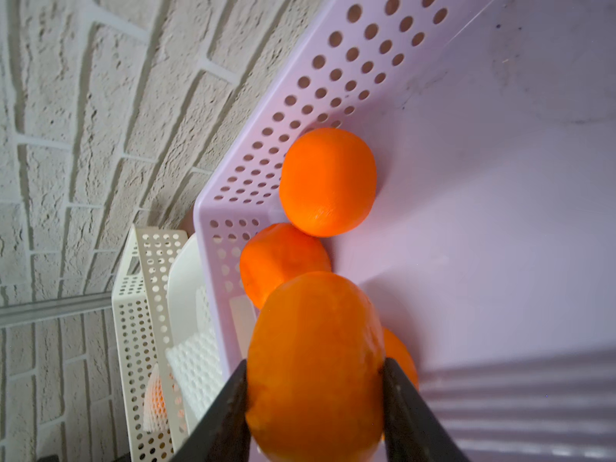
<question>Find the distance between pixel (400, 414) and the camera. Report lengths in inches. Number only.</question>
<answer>2.9</answer>
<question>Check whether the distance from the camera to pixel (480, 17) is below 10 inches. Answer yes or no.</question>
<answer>Yes</answer>
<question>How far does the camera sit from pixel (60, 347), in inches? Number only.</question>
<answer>27.4</answer>
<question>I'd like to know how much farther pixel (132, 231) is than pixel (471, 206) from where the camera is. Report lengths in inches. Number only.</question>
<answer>10.6</answer>
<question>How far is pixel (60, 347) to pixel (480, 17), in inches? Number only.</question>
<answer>39.2</answer>
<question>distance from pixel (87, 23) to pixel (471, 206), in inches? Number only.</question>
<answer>13.0</answer>
